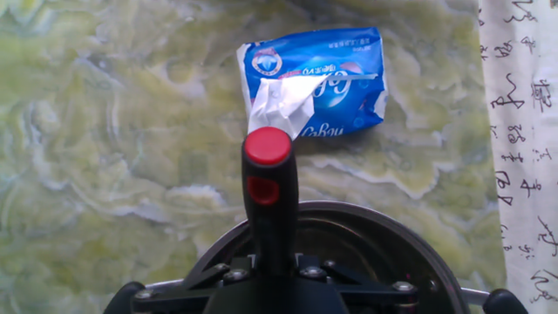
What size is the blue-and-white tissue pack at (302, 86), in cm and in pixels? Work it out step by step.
Physical size ≈ 14.0 cm
Edge pixels: (243, 95), (383, 75)
Size in the image = √((383 − 243)² + (95 − 75)²) = 141 px
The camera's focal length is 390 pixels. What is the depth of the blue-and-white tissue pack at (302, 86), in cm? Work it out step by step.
Distance = focal length × physical size ÷ size in the image = 390 × 14.0 ÷ 141 = 38.7 cm
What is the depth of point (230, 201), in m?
0.42
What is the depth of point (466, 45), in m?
0.45
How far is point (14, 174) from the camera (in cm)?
40.4
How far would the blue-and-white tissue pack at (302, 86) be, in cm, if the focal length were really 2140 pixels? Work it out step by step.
Distance = focal length × physical size ÷ size in the image = 2140 × 14.0 ÷ 141 = 212.5 cm
